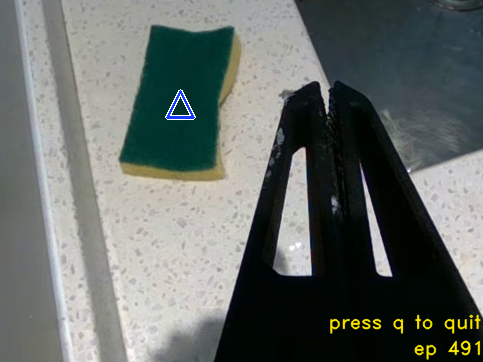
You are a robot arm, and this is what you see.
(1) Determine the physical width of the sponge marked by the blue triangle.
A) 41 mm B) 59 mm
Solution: B
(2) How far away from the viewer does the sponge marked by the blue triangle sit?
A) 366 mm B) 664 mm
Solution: A
